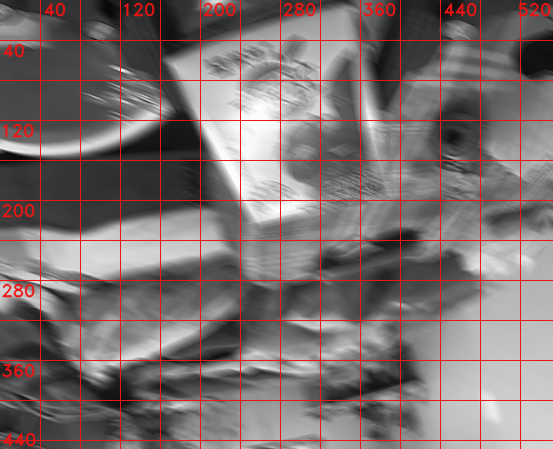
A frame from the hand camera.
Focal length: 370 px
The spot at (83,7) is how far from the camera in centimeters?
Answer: 6.0 cm
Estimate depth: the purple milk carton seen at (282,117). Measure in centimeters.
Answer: 9.7 cm
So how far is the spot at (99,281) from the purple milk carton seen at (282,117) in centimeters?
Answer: 70.1 cm
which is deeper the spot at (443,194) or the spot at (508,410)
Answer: the spot at (508,410)
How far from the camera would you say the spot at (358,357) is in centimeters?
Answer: 139.5 cm
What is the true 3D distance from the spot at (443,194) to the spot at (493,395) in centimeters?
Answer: 173.1 cm
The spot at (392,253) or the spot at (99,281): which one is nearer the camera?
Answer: the spot at (392,253)
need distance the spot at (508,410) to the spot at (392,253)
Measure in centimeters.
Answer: 165.3 cm
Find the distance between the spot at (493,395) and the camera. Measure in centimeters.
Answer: 151.6 cm
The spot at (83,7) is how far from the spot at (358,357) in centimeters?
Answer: 150.6 cm
